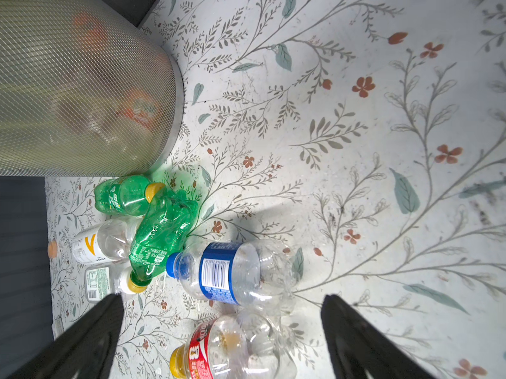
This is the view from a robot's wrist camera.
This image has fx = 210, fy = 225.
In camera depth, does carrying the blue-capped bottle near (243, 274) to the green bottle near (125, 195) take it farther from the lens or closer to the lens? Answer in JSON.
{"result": "farther"}
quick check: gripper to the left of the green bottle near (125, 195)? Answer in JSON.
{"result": false}
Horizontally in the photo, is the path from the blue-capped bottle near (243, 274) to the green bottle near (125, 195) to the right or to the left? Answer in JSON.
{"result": "left"}
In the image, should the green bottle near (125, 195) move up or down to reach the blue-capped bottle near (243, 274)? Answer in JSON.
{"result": "down"}
